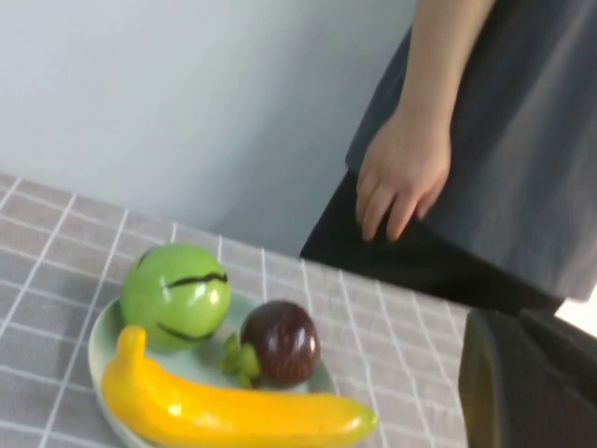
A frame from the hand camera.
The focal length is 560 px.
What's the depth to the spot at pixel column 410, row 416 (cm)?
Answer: 46.9 cm
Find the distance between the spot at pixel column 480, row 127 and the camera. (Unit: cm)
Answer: 58.1 cm
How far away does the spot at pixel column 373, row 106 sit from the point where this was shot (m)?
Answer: 0.663 m
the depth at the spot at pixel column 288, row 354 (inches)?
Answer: 15.6 in
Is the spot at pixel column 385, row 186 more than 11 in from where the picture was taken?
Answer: yes
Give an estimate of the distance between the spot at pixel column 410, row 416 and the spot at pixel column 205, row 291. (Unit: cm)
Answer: 20.9 cm
